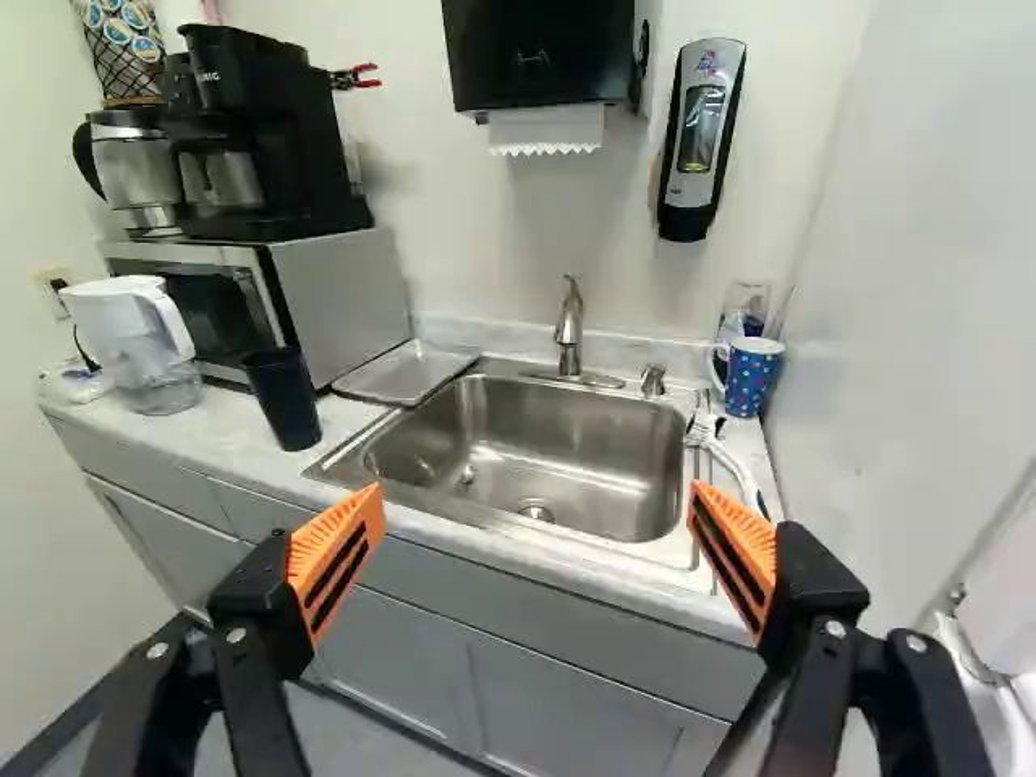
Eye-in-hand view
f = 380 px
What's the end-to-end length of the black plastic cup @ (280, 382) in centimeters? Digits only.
17.0
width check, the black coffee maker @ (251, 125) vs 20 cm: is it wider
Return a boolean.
true
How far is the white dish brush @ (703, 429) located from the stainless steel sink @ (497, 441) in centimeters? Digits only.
49.8
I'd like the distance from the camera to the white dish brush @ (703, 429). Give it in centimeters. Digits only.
63.0
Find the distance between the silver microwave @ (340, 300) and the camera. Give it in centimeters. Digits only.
81.9
